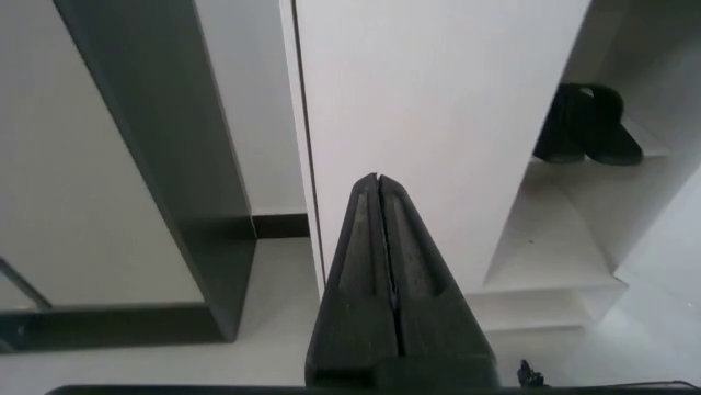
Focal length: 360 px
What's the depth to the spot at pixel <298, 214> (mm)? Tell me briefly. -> The spot at pixel <298, 214> has a depth from the camera of 839 mm.
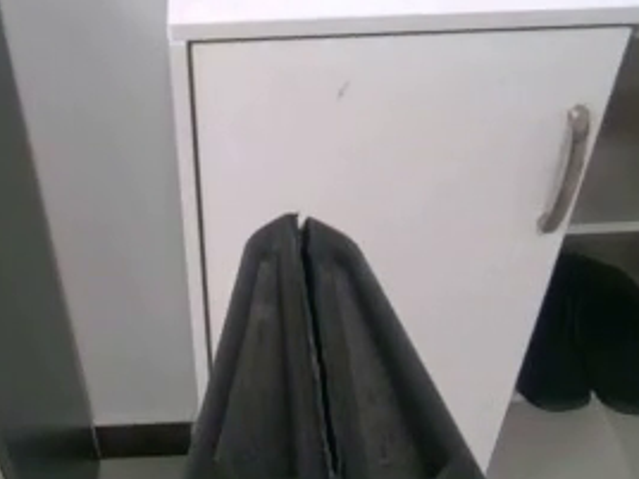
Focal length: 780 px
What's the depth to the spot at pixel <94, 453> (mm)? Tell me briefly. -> The spot at pixel <94, 453> has a depth from the camera of 1057 mm.
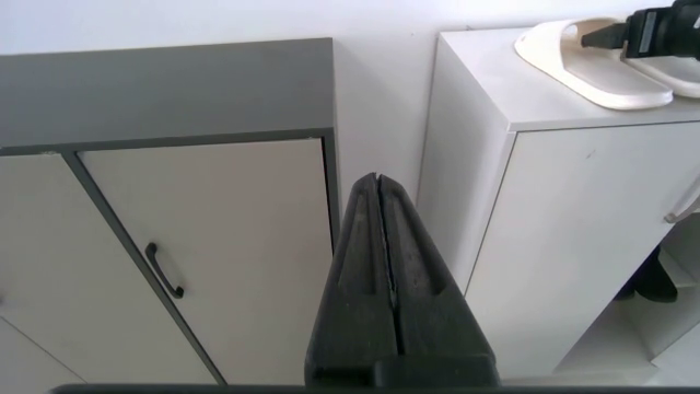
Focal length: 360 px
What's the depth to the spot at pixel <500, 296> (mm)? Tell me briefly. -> The spot at pixel <500, 296> has a depth from the camera of 573 mm.
